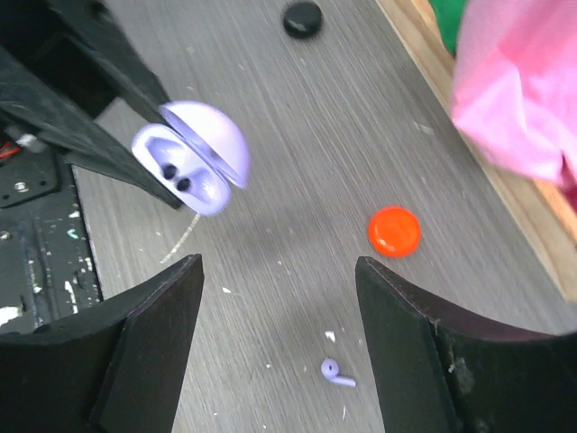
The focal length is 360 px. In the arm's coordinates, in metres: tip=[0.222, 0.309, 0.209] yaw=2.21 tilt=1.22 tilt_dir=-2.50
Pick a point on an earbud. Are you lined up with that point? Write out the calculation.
Earbud: pixel (329, 367)
Spot straight below the gripper: (285, 309)
Gap right in the image: about 0.039 m
Gap up in the image: about -0.051 m
Image right, in the arm's axes = (cos(yaw), sin(yaw)) = (cos(2.21), sin(2.21)) = (-0.597, 0.803)
Image up, in the arm's axes = (-sin(yaw), cos(yaw)) = (-0.803, -0.597)
Move = gap right * image right + gap up * image up = 0.039 * (-0.597, 0.803) + (-0.051) * (-0.803, -0.597) = (0.018, 0.062) m
Goal = tip + move = (0.222, 0.309) + (0.018, 0.062) = (0.240, 0.371) m
Distance to move = sqrt(0.018^2 + 0.062^2) = 0.065 m
Lined up (within 0.02 m)? 0.065 >= 0.02, so no
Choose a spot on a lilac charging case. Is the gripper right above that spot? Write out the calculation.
Lilac charging case: pixel (203, 143)
Spot straight below the gripper: (285, 309)
Gap right in the image: about -0.031 m
Gap up in the image: about 0.047 m
Image right, in the arm's axes = (cos(yaw), sin(yaw)) = (cos(2.21), sin(2.21)) = (-0.597, 0.803)
Image up, in the arm's axes = (-sin(yaw), cos(yaw)) = (-0.803, -0.597)
Move = gap right * image right + gap up * image up = -0.031 * (-0.597, 0.803) + 0.047 * (-0.803, -0.597) = (-0.019, -0.053) m
Goal = tip + move = (0.222, 0.309) + (-0.019, -0.053) = (0.203, 0.256) m
Distance to move = sqrt((-0.019)^2 + (-0.053)^2) = 0.056 m
Lined up (within 0.02 m)? 0.056 >= 0.02, so no
